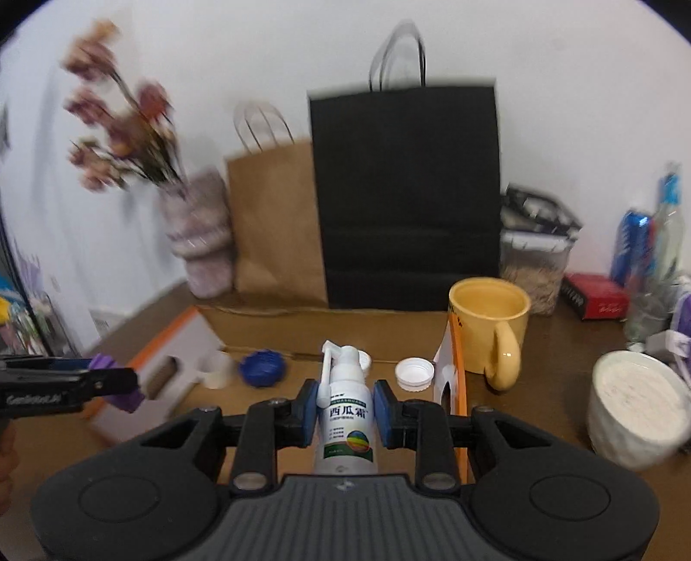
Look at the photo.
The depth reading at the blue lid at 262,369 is 0.35m.
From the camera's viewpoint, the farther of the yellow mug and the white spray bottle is the yellow mug.
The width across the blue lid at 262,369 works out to 0.05m.
